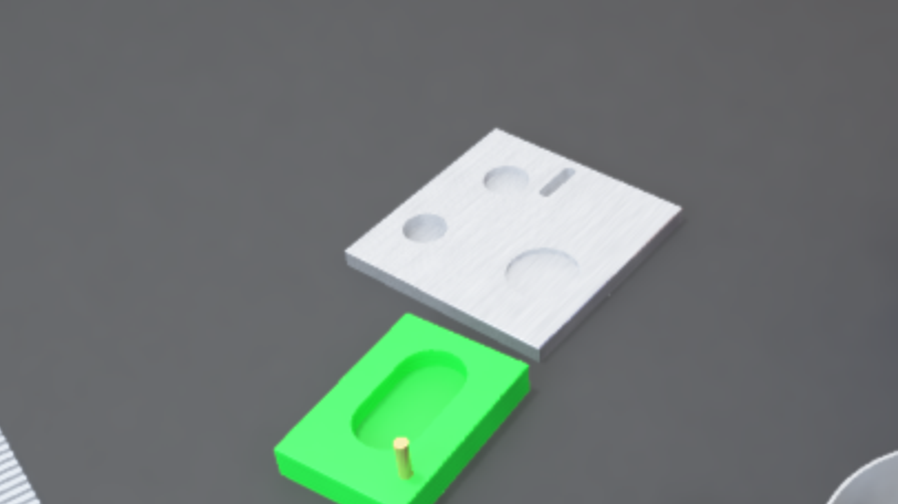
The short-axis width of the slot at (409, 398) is 0.04 metres.
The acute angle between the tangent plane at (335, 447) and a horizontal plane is 0°.
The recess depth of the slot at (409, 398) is 0.01 metres.
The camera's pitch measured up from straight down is 49°.
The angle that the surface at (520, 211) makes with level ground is 0°.
